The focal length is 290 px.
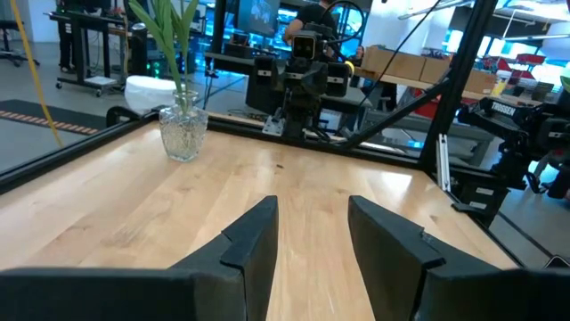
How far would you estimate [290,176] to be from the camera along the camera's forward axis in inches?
23.00

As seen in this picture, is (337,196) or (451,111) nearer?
(337,196)

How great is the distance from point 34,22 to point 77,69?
155.5 centimetres

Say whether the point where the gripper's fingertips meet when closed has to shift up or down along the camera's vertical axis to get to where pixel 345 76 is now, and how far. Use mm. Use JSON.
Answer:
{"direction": "up", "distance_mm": 187}

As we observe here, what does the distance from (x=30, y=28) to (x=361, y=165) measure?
6.305 metres

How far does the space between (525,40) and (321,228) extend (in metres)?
4.833

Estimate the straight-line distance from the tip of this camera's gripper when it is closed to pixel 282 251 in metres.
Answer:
0.273

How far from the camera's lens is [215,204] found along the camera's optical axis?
0.439 m

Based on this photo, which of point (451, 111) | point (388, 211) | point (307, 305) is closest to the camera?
point (388, 211)

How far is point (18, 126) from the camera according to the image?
2730 millimetres

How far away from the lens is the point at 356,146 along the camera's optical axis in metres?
0.770

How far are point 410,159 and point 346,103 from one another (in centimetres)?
60.0

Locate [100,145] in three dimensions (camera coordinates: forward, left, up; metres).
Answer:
(0.546, 0.357, 0.034)

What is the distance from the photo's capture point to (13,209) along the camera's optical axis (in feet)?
1.129

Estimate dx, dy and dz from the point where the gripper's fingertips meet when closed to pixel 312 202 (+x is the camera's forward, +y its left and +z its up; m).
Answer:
(0.391, -0.033, -0.049)

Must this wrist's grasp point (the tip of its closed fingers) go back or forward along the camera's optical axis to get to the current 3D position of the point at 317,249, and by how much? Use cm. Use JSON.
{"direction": "forward", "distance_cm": 27.5}

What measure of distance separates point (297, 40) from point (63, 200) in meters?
0.469

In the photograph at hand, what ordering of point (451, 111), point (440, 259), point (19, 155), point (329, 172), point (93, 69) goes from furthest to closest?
point (93, 69) > point (19, 155) > point (451, 111) > point (329, 172) > point (440, 259)

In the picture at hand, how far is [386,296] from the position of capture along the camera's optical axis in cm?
7.6

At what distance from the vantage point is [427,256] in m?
0.062

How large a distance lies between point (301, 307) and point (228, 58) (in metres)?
1.258

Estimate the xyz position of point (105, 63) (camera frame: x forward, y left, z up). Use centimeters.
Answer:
(453.0, 288.1, 157.8)

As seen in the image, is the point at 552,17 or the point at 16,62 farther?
the point at 16,62

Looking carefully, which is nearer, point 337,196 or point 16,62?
point 337,196

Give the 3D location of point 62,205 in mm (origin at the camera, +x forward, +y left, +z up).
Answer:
(366, 288, -54)

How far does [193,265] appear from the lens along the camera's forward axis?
60 millimetres

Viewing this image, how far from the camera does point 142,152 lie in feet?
1.824
